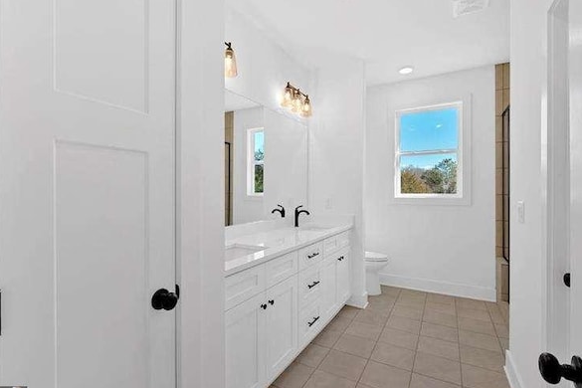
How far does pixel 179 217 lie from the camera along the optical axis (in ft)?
3.59

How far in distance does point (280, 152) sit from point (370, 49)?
4.55 ft

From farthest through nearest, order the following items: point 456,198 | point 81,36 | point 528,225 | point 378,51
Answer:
point 456,198 > point 378,51 > point 528,225 > point 81,36

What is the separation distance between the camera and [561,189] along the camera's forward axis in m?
1.28

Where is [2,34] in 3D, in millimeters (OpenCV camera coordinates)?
(-653, -361, 671)

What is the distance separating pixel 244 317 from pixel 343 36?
2559 mm

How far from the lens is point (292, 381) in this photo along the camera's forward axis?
2.00 m

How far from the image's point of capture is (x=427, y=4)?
237cm

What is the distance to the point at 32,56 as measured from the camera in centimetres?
72

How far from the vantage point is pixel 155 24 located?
3.37 ft

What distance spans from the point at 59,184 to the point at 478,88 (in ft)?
13.6

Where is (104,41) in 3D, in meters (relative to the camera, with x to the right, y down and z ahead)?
(-0.55, -0.45, 0.89)

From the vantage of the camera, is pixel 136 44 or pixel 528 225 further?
pixel 528 225

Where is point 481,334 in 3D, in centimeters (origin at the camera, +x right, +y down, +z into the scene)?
(165, 123, 269)

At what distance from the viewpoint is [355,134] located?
11.0 feet

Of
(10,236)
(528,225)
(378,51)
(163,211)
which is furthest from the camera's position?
(378,51)

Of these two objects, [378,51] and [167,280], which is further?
[378,51]

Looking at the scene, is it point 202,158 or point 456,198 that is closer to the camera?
point 202,158

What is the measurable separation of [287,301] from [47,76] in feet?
5.80

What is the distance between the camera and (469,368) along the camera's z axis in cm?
217

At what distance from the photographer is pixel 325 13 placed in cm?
246

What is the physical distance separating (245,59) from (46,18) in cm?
191

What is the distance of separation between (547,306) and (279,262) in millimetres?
1334
